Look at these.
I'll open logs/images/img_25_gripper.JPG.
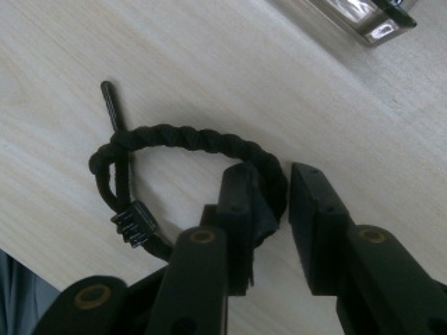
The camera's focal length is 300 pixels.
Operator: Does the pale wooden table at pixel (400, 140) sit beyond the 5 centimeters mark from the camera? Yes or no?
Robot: Yes
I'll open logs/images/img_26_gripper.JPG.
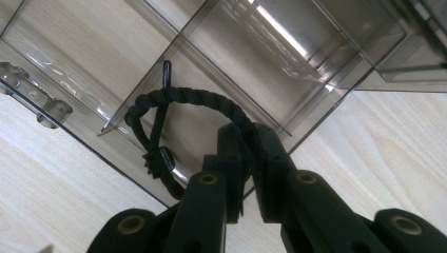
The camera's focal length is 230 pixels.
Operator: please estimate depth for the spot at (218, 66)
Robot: 12.8 centimeters
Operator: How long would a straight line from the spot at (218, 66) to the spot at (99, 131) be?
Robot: 7.7 centimeters
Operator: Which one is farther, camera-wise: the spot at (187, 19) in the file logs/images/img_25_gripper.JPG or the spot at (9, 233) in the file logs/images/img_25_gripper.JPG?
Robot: The spot at (9, 233) in the file logs/images/img_25_gripper.JPG
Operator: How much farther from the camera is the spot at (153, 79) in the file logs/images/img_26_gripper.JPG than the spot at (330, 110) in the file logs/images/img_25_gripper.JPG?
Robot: 2.3 centimeters
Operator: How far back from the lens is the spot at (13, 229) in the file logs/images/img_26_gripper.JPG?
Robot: 14.2 centimeters
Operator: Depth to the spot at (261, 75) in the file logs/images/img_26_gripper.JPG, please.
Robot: 13.0 centimeters
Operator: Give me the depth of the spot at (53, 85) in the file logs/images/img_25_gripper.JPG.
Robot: 11.5 centimeters
